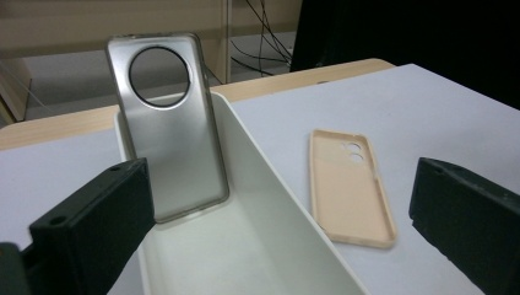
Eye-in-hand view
For the beige phone case, the width is 8.4 centimeters.
The beige phone case appears at a camera distance of 28.7 centimeters.
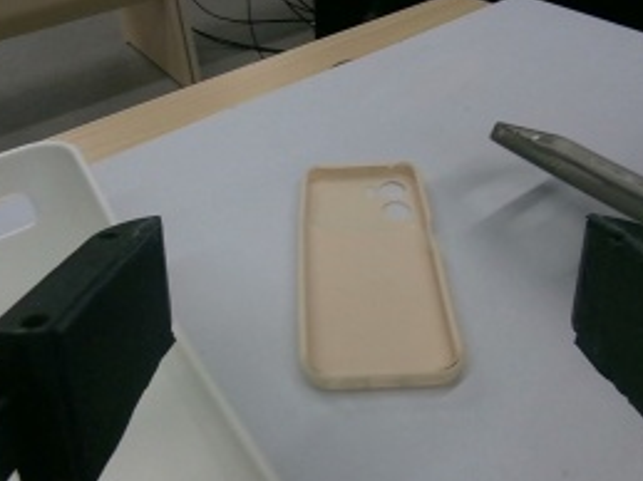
The beige phone case appears at a camera distance of 29.0 centimeters.
